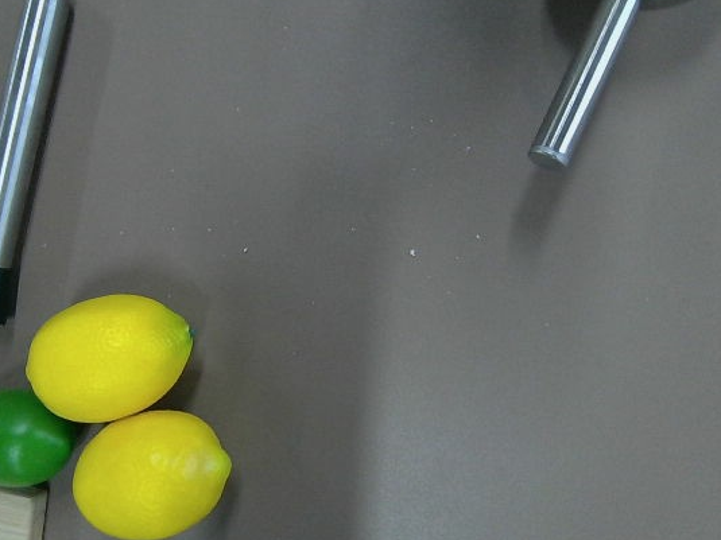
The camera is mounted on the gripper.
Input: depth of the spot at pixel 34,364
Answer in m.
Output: 0.318 m
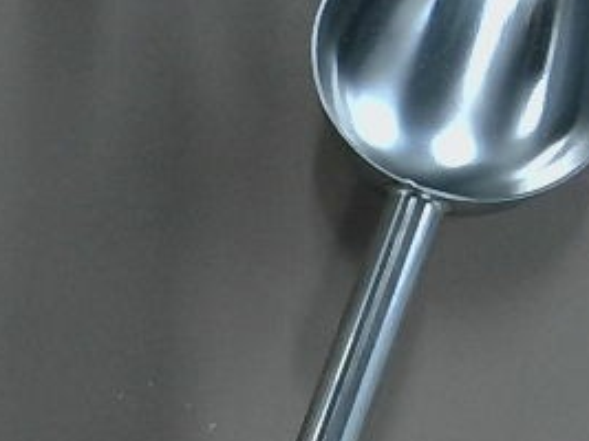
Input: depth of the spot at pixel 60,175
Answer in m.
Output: 0.357 m
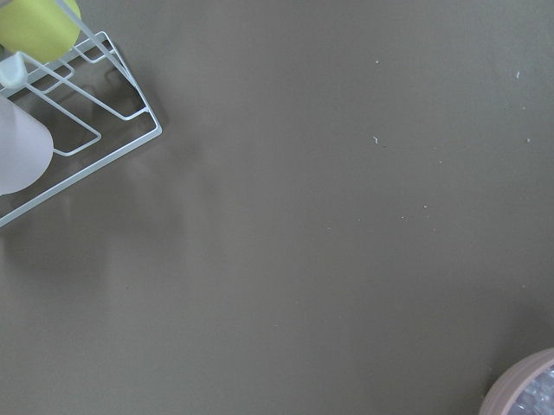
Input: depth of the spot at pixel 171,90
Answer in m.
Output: 0.437 m
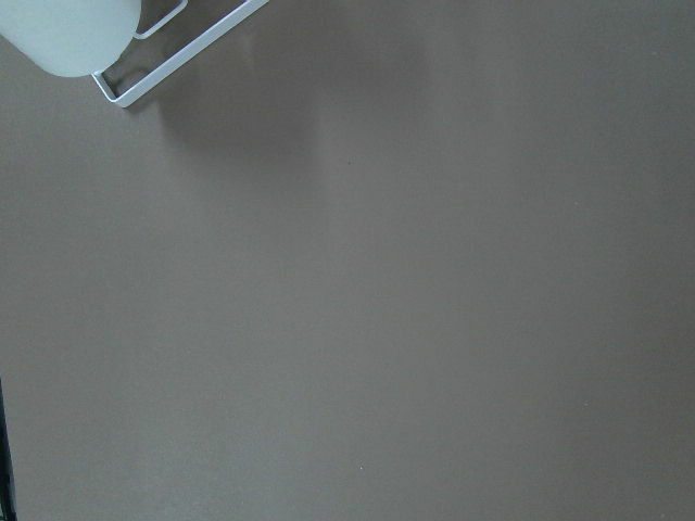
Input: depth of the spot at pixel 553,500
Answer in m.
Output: 0.348 m
